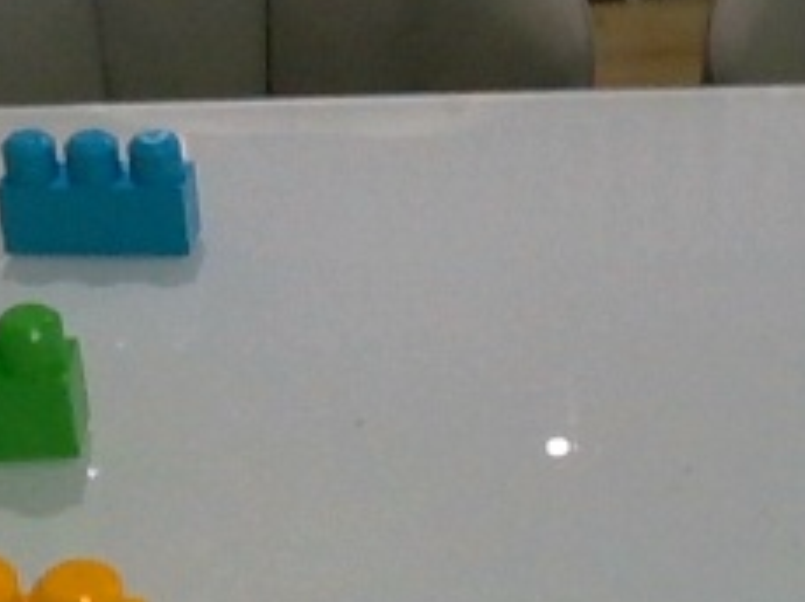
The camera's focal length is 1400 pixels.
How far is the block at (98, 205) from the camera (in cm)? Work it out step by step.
True size ≈ 6.2 cm
Opposite edges: (98, 131), (98, 253)
Apparent size = 253 − 131 = 122 px
Depth = focal length × true size ÷ apparent size = 1400 × 6.2 ÷ 122 = 71.1 cm
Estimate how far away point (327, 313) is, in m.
0.66
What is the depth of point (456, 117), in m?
0.89
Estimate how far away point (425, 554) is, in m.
0.50
